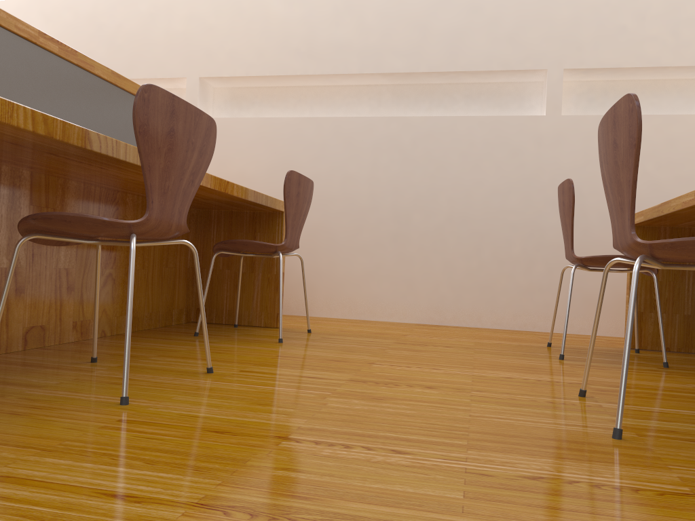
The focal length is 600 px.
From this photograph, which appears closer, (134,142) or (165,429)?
(165,429)

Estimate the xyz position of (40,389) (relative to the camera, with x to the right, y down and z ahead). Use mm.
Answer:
(-692, 290, 1355)

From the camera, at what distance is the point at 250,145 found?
3737 millimetres

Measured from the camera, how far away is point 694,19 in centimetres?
321

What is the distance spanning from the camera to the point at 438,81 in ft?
12.0

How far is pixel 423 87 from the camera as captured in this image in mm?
3731

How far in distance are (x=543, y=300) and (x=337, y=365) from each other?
1857 millimetres

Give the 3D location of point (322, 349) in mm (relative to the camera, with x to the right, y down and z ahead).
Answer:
(-91, 328, 2212)

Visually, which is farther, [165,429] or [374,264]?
[374,264]

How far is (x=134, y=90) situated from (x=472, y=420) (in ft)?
6.38

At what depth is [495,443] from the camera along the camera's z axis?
1096 millimetres

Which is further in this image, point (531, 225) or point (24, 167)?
point (531, 225)

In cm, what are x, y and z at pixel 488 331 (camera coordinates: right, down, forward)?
(76, 38, 323)

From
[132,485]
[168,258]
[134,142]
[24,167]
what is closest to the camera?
[132,485]

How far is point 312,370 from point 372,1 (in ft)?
8.58

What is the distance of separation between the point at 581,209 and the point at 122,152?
2556mm

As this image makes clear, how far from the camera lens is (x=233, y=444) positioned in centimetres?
102

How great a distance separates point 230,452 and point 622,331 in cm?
283

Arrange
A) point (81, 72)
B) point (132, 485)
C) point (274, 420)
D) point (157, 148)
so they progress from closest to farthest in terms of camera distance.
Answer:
point (132, 485) < point (274, 420) < point (157, 148) < point (81, 72)

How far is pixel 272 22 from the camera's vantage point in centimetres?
372

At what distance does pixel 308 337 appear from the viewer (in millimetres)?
2568

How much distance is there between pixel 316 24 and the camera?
12.0 ft

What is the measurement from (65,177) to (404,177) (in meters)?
2.01
